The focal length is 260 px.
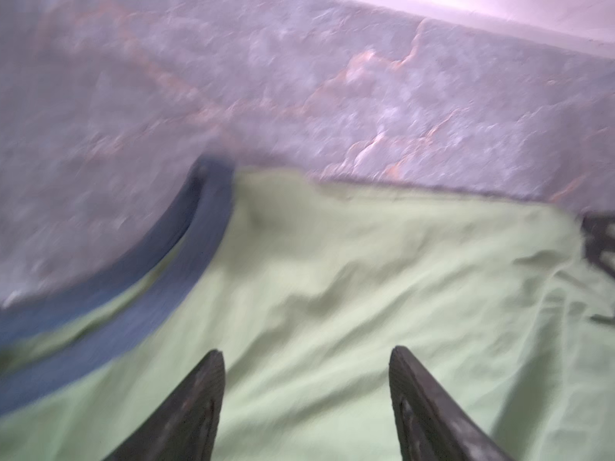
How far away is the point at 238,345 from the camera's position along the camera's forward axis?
15.4 centimetres

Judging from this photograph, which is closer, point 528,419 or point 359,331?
point 359,331

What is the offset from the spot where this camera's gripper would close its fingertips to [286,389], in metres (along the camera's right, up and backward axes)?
(-0.013, -0.042, -0.063)

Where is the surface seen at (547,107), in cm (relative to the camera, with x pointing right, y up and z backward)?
(26.2, 12.6, -27.9)

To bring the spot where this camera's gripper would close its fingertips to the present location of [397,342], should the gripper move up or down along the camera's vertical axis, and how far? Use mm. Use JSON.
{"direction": "down", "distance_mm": 27}

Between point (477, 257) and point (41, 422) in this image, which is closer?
point (41, 422)

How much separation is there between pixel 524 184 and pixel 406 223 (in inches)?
5.91

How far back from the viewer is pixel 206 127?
162mm

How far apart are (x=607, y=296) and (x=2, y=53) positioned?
0.519m

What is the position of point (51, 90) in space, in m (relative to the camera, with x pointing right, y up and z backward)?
(-0.140, 0.072, -0.139)

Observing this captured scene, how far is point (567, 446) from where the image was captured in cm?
22.9

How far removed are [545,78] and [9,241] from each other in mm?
470

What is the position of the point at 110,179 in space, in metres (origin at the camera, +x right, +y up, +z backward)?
(-0.110, 0.027, -0.143)

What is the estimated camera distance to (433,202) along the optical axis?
212 mm

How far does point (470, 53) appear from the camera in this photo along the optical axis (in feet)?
0.815

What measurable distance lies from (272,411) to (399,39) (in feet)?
0.929

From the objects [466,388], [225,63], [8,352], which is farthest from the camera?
[466,388]

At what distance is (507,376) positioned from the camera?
21.6cm

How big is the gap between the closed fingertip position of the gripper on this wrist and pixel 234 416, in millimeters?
84

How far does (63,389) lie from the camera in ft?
0.417

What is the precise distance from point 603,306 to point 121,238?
1.419ft

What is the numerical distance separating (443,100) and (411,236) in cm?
12.4

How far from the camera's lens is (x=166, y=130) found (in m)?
0.155

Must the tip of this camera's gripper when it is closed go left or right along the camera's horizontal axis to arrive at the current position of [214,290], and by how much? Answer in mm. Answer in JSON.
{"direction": "left", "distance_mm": 55}

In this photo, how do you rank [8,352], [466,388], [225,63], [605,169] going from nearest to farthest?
[8,352] < [225,63] < [466,388] < [605,169]

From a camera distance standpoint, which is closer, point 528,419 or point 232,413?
point 232,413

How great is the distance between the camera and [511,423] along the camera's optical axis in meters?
0.211
